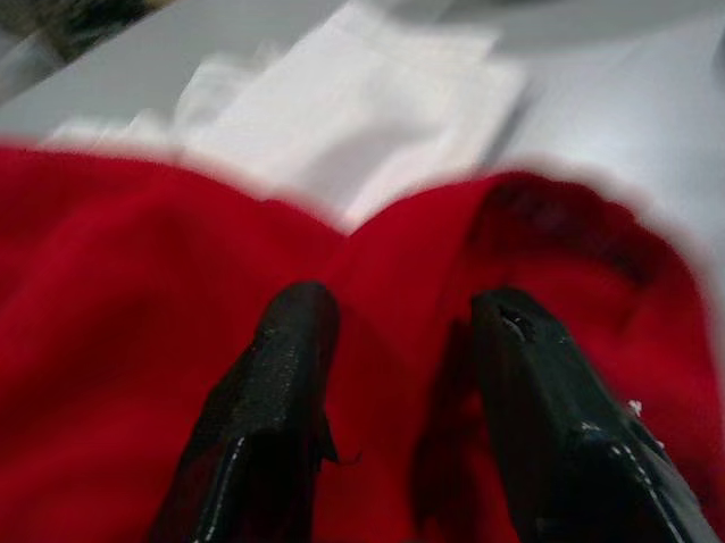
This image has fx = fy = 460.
Prompt: Please report the distance between the lens and point <423, 415>. Measure in inches. Answer in JSON.
Response: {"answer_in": 3.7}

Prompt: For this image, is point <177, 289> less than 6 in away from the camera? Answer in JSON.
Response: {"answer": true}

Prompt: whats closer to the camera point <115, 262> or point <565, 61>
Answer in JSON.
Response: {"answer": "point <115, 262>"}

